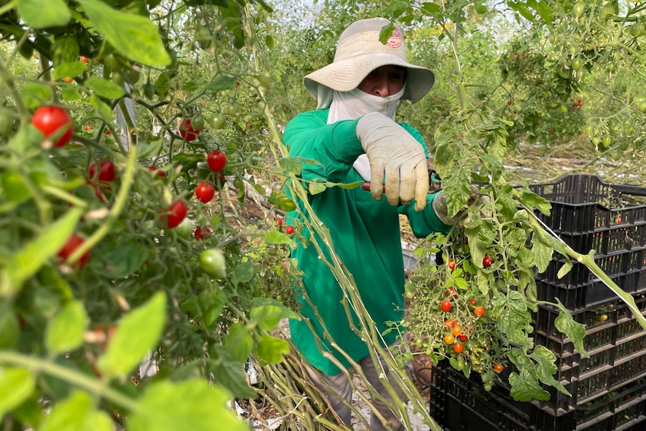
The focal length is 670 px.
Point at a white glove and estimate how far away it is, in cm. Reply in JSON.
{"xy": [393, 160], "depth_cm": 128.3}
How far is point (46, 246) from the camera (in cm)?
61.9
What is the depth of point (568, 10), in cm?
162.0
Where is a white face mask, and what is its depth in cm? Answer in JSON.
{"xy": [361, 105], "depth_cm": 181.6}
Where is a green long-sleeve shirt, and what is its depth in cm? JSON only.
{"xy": [350, 242], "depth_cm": 177.6}
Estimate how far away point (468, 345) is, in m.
1.334
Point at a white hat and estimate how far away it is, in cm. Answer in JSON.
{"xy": [368, 60], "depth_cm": 174.3}
